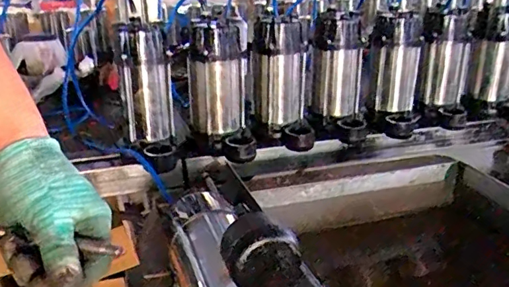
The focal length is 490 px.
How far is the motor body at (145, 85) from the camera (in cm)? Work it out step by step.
Edge pixels: (138, 24), (153, 143)
Physical size ~ 20.2 cm
Size in the image = sqrt((153 - 138)**2 + (143 - 24)**2) = 120 px
Distance = focal length * physical size / size in the image = 490 * 20.2 / 120 = 82.5 cm
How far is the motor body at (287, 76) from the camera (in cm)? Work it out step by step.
Edge pixels: (283, 17), (288, 148)
Physical size ~ 25.0 cm
Size in the image = sqrt((288 - 283)**2 + (148 - 17)**2) = 131 px
Distance = focal length * physical size / size in the image = 490 * 25.0 / 131 = 93.5 cm
